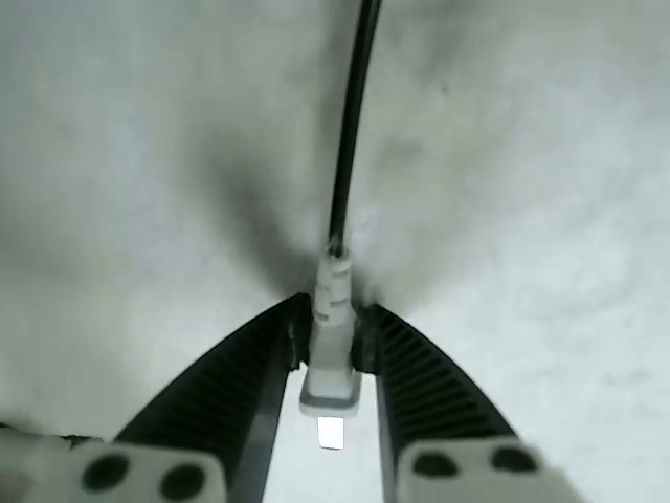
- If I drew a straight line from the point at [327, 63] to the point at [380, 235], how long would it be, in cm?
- They're about 3.8 centimeters apart.
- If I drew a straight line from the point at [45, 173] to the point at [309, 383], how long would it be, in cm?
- They're about 8.1 centimeters apart.
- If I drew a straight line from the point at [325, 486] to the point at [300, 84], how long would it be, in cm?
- They're about 13.4 centimeters apart.
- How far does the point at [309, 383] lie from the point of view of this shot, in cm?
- 12.2 centimeters from the camera.
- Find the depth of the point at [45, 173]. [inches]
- About 4.3 inches from the camera.
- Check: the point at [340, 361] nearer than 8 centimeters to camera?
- no
